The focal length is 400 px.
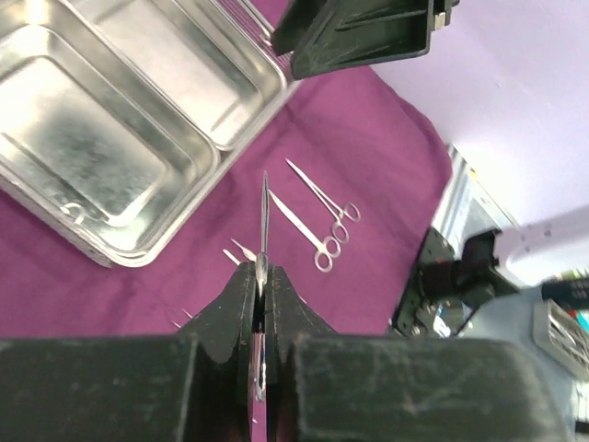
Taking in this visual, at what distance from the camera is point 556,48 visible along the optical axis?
619 mm

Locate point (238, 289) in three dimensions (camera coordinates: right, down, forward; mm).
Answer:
(-16, 19, 111)

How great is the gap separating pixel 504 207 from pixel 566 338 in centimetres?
28.0

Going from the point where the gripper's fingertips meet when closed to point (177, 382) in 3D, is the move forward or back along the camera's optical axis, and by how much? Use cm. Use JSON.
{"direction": "back", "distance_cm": 11.7}

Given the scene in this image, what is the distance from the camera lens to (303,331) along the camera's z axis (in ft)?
0.272

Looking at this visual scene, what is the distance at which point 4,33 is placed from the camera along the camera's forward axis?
35.0cm

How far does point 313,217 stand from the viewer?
54.2 cm

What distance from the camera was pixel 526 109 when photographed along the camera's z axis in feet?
2.300

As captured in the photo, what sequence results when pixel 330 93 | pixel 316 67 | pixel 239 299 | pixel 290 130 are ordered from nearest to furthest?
pixel 239 299 < pixel 316 67 < pixel 290 130 < pixel 330 93

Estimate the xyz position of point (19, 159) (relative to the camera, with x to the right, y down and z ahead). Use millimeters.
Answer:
(-251, -56, 343)

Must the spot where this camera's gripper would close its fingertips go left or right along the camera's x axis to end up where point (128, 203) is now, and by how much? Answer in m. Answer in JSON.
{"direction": "left", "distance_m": 0.156}

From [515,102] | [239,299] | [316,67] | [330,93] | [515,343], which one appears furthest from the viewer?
[515,343]

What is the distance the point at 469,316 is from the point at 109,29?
64.2cm

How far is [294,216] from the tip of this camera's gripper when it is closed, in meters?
0.375

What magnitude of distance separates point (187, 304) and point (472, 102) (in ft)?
2.013

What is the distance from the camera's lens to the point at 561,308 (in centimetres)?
84.0

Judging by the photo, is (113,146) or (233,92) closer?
(113,146)

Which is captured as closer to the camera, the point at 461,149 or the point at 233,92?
the point at 233,92

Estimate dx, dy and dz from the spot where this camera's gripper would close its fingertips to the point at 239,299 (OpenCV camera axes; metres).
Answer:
(-0.001, 0.002, -0.046)

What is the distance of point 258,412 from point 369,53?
21.2 cm

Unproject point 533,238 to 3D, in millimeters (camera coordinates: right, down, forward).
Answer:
(281, 20, 488)

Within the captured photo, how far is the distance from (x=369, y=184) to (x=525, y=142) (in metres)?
0.335

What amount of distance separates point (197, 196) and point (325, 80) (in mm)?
348

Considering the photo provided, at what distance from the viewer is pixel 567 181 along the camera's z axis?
77.3 centimetres

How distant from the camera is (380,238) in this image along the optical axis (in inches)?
24.03

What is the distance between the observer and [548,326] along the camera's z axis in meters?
0.791
